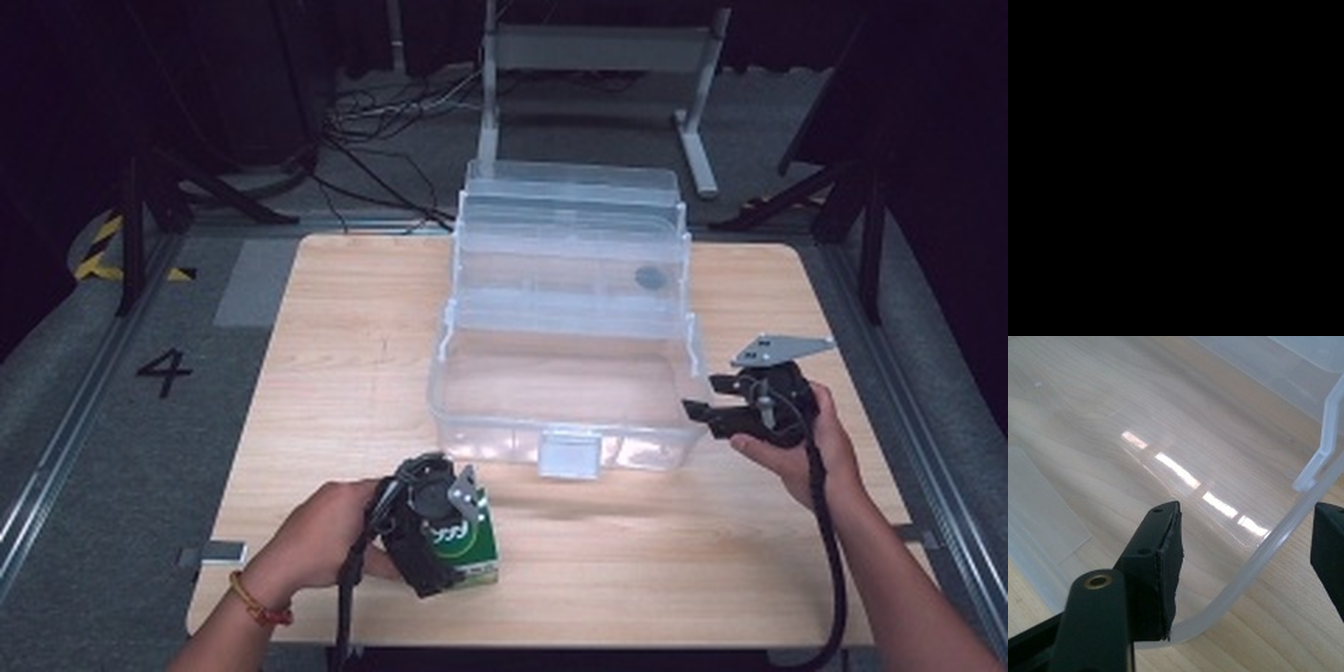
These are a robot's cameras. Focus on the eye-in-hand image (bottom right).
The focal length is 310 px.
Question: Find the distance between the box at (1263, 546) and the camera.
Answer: 19 centimetres

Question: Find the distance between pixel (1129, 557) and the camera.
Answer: 7 centimetres

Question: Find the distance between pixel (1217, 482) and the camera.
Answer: 22 centimetres

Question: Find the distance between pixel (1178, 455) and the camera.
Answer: 23 centimetres

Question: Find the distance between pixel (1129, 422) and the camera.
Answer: 25 centimetres

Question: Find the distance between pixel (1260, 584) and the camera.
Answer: 18 centimetres

